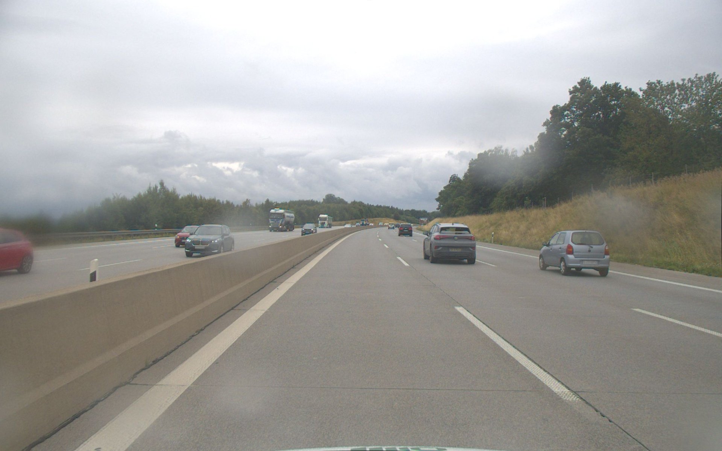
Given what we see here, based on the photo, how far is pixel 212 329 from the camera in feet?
28.0

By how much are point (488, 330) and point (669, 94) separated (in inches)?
2547

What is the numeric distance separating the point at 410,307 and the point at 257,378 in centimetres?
569

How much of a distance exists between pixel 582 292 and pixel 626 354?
7370 millimetres

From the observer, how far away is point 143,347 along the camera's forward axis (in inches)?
245

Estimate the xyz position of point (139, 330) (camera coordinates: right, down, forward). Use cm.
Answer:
(-237, 108, 633)

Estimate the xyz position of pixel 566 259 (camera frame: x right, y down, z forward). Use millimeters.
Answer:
(6562, 1179, 19913)

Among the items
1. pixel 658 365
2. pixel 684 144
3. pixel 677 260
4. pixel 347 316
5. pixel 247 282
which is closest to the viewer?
pixel 658 365

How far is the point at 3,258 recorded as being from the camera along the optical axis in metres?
18.9

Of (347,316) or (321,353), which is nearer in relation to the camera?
(321,353)

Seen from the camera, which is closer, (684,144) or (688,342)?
(688,342)

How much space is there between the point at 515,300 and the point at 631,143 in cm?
6331

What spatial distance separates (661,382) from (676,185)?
36709mm

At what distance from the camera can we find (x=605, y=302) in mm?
12572

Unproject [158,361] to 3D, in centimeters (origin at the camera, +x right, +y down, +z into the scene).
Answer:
(-224, 143, 654)

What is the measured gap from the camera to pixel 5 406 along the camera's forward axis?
12.7 feet

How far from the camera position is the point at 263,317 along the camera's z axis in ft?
32.3

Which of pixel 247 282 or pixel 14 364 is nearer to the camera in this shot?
pixel 14 364

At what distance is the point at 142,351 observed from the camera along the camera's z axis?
614 centimetres

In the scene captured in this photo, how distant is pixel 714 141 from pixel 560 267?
4932 cm

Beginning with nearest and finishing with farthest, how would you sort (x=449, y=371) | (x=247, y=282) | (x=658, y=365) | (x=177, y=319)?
(x=449, y=371), (x=658, y=365), (x=177, y=319), (x=247, y=282)

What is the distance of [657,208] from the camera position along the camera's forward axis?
128ft

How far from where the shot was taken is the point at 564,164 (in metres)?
78.8
